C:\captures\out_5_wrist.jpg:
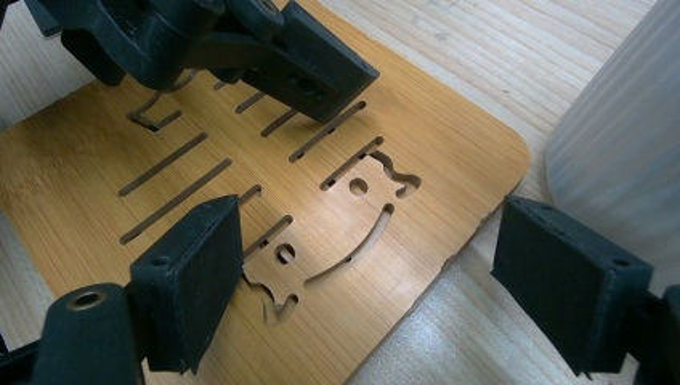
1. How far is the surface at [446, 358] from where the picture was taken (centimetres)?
10.4 cm
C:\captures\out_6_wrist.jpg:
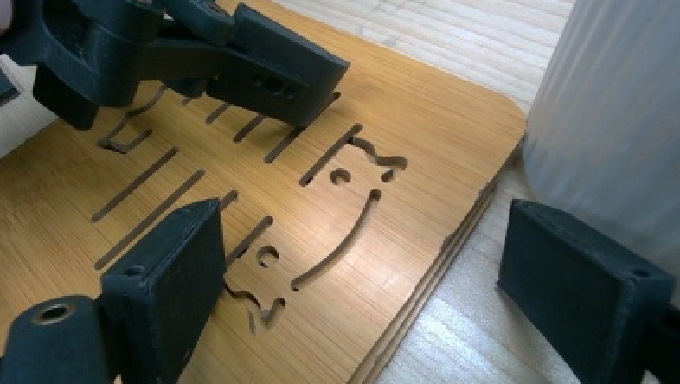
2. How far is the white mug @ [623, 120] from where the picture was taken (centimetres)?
7.1 cm
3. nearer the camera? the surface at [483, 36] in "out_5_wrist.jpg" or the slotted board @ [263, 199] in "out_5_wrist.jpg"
the slotted board @ [263, 199] in "out_5_wrist.jpg"
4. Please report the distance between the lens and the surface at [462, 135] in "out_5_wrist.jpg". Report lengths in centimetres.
12.2 cm
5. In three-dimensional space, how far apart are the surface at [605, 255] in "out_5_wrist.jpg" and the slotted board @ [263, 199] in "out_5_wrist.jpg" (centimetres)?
8.9 cm
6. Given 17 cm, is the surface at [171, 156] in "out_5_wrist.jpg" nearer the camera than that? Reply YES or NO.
YES
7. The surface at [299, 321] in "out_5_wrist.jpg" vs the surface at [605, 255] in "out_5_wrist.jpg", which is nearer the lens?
the surface at [605, 255] in "out_5_wrist.jpg"
